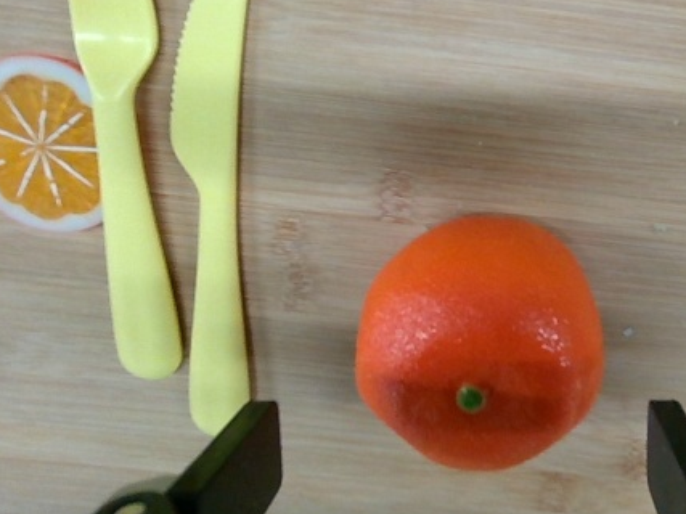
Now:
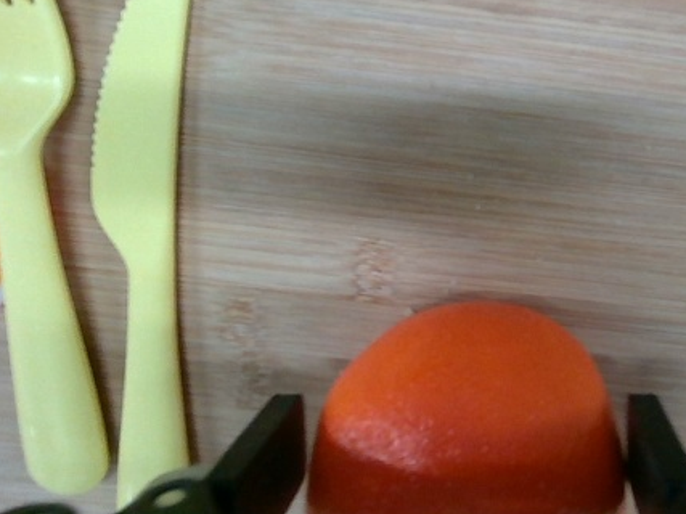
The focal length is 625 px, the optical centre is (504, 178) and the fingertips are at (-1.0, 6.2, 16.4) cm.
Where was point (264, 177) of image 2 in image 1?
[308, 119]
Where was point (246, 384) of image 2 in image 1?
[292, 291]
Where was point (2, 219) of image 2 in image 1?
[102, 154]
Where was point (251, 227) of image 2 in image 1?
[297, 160]
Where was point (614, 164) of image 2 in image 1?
[589, 108]
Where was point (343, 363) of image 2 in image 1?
[371, 273]
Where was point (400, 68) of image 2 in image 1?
[418, 30]
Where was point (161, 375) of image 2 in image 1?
[225, 283]
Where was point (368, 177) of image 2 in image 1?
[392, 119]
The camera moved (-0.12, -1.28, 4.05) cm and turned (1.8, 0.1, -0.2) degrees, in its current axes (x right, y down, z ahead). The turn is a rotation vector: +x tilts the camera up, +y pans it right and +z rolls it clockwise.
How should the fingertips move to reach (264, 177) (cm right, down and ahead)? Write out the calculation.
Match in image 1: (308, 119)
Lens distortion: small
Without the rotation = (308, 119) rotated by (-1.8, -0.1, 0.2) degrees = (307, 138)
Disparity in x = 307 - 264 = 43 px
Pixels from centre = 307 - 504 = -197 px
Depth = (focal length * move right - pixels from centre * move ahead) / disparity = (625 * (-0.12) - (-197) * 4.05) / 43 = (-75 - (-797.85)) / 43 = 722.85 / 43 = 16.8 cm
Right of the camera = (x - centre x) * depth / focal length = (264 - 504) * 16.8 / 625 = -6.5 cm
Down from the camera = (y - centre y) * depth / focal length = (177 - 178) * 16.8 / 625 = 0.0 cm
Offset = (right, down, depth) - fingertips = (-6.5, 0.0, 16.8) - (-1.0, 6.2, 16.4) = (-5.5, -6.2, 0.4) cm
Between the fingers? no
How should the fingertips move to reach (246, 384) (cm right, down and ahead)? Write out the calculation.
Match in image 1: (292, 291)
Lens distortion: small
Without the rotation = (292, 291) rotated by (-1.8, -0.1, 0.2) degrees = (289, 311)
Disparity in y = 311 - 384 = -73 px
Pixels from centre = 311 - 178 = 133 px
Depth = (focal length * move down - pixels from centre * move ahead) / disparity = (625 * (-1.28) - 133 * 4.05) / (-73) = (-800 - 538.65) / (-73) = -1338.65 / (-73) = 18.3 cm
Right of the camera = (x - centre x) * depth / focal length = (246 - 504) * 18.3 / 625 = -7.6 cm
Down from the camera = (y - centre y) * depth / focal length = (384 - 178) * 18.3 / 625 = 6.0 cm
Offset = (right, down, depth) - fingertips = (-7.6, 6.0, 18.3) - (-1.0, 6.2, 16.4) = (-6.6, -0.2, 1.9) cm
Between the fingers? no
